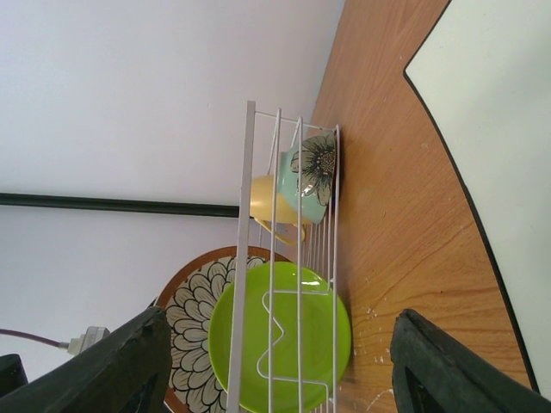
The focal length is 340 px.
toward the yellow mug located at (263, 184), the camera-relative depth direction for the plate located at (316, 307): farther
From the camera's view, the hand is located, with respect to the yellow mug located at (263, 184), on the right.
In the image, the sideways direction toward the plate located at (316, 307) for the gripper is right.
